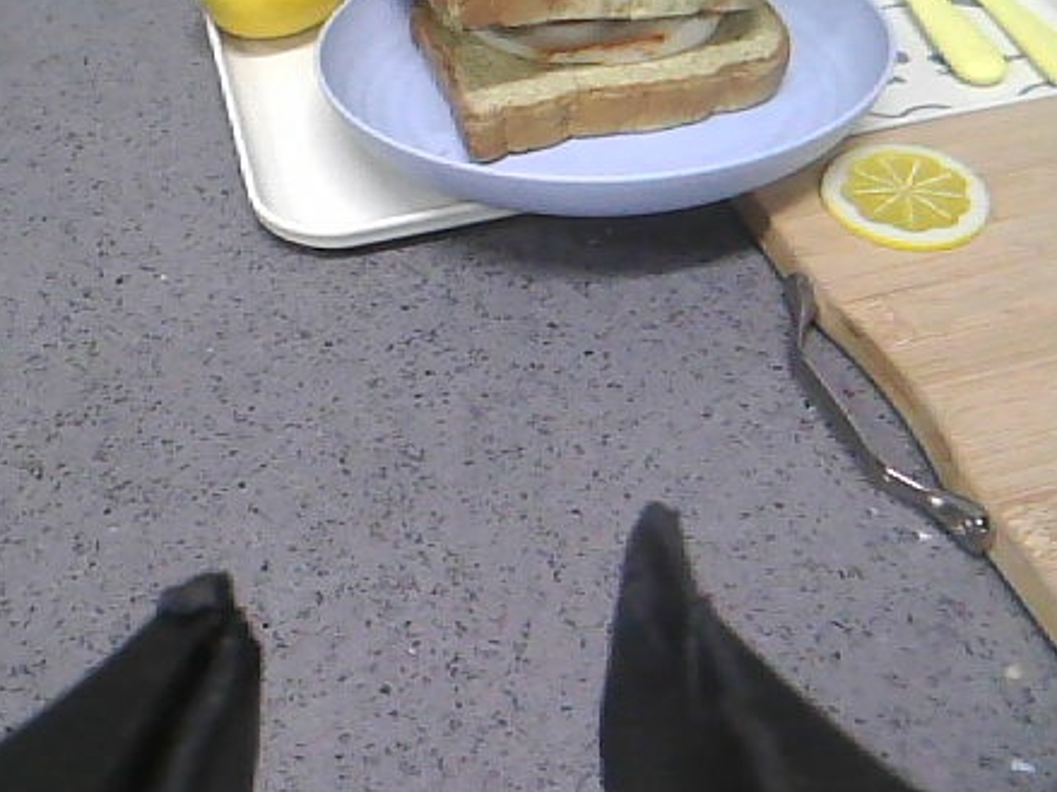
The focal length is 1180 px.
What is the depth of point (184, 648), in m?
0.101
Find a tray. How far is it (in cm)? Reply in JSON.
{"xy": [319, 188], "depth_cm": 46.9}
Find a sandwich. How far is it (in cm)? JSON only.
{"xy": [559, 25], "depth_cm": 45.9}
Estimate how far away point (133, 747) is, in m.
0.085
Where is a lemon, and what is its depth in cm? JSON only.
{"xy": [908, 196], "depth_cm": 42.8}
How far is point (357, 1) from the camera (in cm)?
50.2
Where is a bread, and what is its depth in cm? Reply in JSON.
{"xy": [516, 104], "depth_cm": 43.9}
